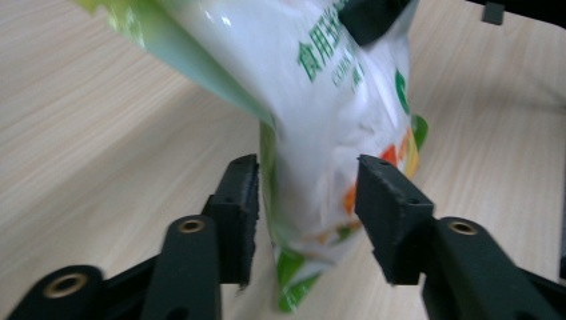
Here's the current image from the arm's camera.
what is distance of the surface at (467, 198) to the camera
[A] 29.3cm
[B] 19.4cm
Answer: [B] 19.4cm
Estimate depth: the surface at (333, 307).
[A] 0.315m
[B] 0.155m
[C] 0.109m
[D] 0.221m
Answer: [B] 0.155m
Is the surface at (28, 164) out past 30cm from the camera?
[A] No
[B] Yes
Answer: [A] No
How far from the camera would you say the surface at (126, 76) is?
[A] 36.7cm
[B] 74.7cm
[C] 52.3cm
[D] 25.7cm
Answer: [D] 25.7cm
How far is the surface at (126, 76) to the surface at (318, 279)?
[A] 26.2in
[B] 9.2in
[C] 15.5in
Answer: [B] 9.2in
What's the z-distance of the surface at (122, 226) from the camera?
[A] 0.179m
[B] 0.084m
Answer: [A] 0.179m
